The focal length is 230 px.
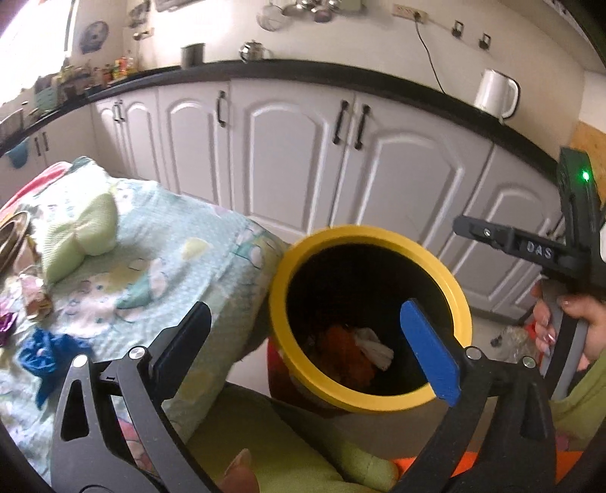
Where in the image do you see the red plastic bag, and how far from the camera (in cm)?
(341, 349), 38.4 cm

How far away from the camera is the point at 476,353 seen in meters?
0.061

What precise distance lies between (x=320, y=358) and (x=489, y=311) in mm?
857

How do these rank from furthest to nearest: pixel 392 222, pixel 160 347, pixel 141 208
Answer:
pixel 392 222 → pixel 141 208 → pixel 160 347

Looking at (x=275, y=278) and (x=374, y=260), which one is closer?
(x=275, y=278)

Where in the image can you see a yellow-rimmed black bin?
(371,234)

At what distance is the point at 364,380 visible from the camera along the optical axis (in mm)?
359

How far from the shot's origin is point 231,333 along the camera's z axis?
0.175 m

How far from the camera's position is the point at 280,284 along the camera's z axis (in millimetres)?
266

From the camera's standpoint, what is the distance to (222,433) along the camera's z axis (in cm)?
14.6

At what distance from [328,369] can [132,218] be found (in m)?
0.403

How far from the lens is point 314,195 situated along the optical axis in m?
0.746

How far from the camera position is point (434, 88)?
0.776 metres

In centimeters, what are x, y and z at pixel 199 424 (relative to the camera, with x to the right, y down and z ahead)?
(-8.4, 14.7, 13.0)

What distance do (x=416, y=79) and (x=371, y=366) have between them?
1133mm

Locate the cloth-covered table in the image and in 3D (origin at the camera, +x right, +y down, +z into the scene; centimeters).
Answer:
(197,265), at (-10.1, 2.3, 20.8)

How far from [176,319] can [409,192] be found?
64.4 cm

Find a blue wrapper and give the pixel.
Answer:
(42,353)

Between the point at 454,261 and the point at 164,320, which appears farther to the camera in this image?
the point at 454,261

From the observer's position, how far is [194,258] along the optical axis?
21.3 cm

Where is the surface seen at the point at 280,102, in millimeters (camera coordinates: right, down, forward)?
(-64, -400, 587)

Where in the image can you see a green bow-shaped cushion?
(80, 234)

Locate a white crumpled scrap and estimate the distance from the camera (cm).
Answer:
(373, 343), 38.8 cm
